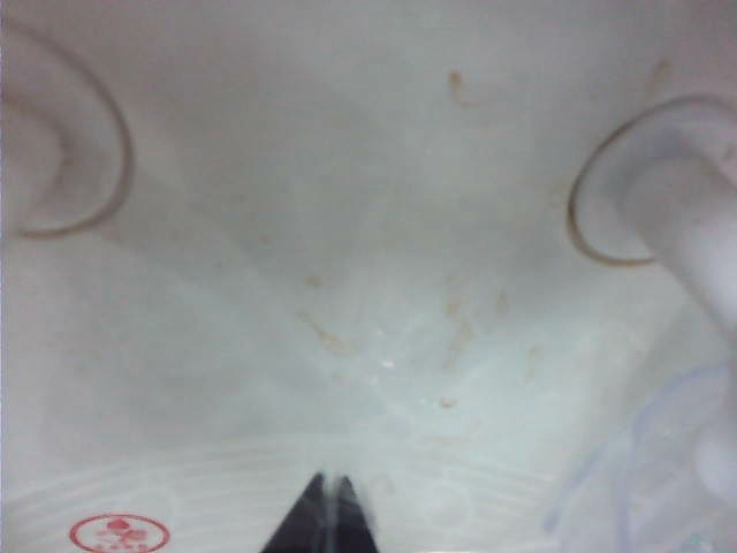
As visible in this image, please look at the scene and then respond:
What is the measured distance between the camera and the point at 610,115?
0.080 m

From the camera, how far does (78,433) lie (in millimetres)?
111

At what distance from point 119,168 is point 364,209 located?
3.6 centimetres

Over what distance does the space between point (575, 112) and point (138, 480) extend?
124mm

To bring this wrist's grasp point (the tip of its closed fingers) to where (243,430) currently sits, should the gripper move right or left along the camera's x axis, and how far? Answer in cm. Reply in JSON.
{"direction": "left", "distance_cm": 2.1}

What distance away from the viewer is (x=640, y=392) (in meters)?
0.130

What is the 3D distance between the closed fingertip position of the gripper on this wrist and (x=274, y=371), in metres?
0.025

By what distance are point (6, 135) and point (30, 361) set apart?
0.151 ft

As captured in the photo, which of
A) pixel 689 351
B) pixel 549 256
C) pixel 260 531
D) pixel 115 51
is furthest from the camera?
pixel 260 531

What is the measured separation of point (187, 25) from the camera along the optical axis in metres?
0.066

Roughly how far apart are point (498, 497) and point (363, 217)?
0.363 ft

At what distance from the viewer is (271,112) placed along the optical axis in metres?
0.073

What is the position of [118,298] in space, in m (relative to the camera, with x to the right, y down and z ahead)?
(-0.044, 0.004, 0.089)

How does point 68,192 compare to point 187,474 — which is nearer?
point 68,192

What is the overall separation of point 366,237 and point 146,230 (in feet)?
0.114

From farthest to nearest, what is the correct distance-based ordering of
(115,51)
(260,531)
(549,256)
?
(260,531) > (549,256) > (115,51)

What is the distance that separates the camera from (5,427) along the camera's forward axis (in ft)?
0.353

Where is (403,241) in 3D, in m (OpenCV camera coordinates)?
(0.004, -0.006, 0.090)

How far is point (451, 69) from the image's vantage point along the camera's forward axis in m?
0.073

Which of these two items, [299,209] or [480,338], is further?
[480,338]

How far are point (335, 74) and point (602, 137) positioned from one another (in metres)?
0.043

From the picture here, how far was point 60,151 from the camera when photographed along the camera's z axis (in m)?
0.072

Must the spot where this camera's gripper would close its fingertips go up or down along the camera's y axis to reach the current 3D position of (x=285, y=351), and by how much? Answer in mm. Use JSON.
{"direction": "up", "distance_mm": 23}

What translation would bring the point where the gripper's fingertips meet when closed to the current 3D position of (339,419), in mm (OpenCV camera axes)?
(0, -5, 26)

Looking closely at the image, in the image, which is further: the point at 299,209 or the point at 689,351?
the point at 689,351

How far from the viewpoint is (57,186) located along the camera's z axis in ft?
0.248

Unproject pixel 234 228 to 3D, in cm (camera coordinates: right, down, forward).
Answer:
(-2.3, -0.8, 8.4)
